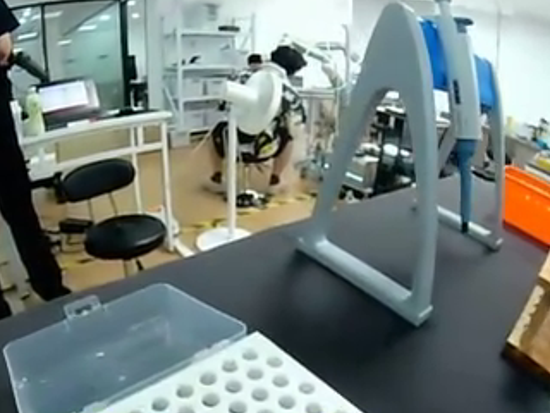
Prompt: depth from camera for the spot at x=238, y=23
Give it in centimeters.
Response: Roughly 478.2 centimeters from the viewpoint.

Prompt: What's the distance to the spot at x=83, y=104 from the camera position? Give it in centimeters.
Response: About 164.5 centimeters from the camera.

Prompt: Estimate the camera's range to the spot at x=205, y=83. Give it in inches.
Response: It's about 180.4 inches away.

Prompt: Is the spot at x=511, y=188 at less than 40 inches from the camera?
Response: yes

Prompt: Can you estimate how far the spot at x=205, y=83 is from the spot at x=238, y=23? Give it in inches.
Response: Approximately 44.3 inches.

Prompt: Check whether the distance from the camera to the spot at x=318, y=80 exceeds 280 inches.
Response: no

